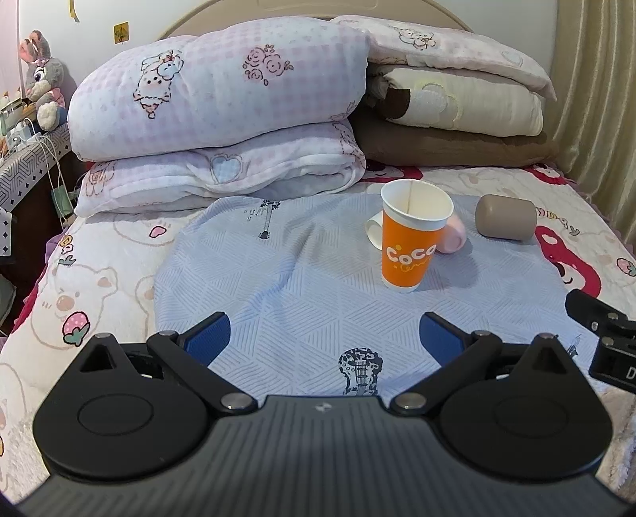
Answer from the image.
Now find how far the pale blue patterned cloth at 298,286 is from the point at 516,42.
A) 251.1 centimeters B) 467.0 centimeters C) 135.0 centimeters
C

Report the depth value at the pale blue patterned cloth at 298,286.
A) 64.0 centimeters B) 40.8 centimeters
B

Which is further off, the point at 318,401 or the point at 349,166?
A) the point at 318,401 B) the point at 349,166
B

